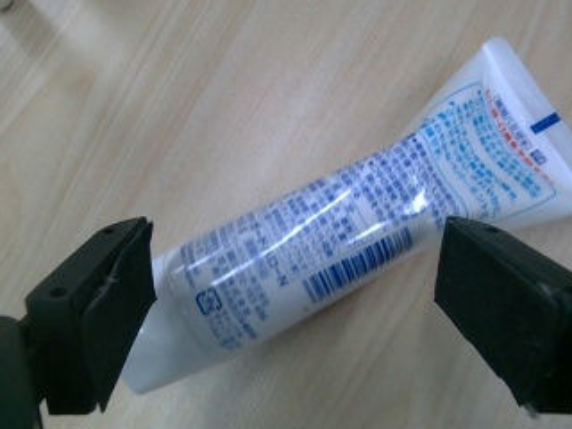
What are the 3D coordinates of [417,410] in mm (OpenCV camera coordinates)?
(45, 67, 136)

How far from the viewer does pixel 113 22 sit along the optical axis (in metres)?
0.171

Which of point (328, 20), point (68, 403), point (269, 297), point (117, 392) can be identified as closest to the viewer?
point (68, 403)

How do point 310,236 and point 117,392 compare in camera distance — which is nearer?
point 310,236

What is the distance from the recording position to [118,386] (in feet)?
0.471

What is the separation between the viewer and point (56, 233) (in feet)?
0.505

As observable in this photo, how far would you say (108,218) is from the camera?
0.504 ft

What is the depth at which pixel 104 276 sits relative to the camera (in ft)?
0.234

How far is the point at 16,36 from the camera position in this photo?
0.570 feet

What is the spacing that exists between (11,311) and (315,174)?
0.443 feet

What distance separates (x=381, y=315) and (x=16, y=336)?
11.5cm

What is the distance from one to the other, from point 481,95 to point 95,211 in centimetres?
14.5

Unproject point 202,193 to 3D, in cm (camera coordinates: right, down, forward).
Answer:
(-3.3, -0.8, 15.3)

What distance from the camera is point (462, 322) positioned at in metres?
0.088

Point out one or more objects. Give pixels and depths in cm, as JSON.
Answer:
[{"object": "tube", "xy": [344, 242], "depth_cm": 10.9}]

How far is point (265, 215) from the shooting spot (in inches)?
4.44

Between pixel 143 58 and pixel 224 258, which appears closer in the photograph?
pixel 224 258

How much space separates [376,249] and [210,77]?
0.102 m
